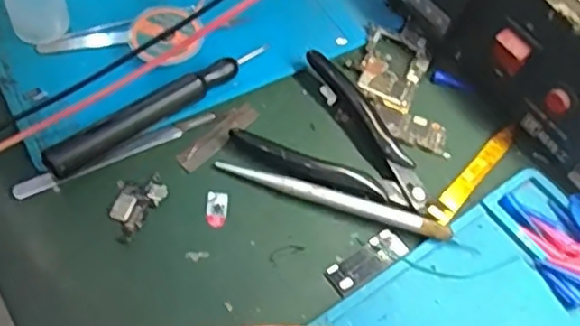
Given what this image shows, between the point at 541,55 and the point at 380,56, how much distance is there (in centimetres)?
9.7

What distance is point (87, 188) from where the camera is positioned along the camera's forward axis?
1.122 feet

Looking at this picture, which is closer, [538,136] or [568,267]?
[568,267]

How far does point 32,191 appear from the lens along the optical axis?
13.21 inches

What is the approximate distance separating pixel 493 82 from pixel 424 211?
88 mm

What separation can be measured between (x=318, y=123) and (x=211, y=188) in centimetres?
7.7

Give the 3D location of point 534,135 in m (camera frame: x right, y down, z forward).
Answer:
(0.136, -0.016, 0.377)

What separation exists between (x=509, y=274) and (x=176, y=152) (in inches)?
7.38

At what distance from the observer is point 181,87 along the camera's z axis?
36.4 cm

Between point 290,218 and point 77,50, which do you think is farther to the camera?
point 77,50

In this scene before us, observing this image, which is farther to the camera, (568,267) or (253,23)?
(253,23)

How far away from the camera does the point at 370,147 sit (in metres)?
0.373

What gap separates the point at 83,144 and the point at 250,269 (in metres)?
0.111

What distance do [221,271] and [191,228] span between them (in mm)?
28

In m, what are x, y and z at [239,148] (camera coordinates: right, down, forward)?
(-0.029, -0.008, 0.364)

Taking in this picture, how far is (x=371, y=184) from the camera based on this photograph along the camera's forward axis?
1.177 feet

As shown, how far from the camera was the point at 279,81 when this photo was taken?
394 mm

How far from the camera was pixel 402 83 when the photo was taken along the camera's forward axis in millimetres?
399

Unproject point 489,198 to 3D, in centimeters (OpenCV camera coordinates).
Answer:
(10.7, 1.9, 36.2)

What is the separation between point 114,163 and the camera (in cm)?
34.9

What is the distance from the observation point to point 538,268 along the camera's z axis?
34.5cm
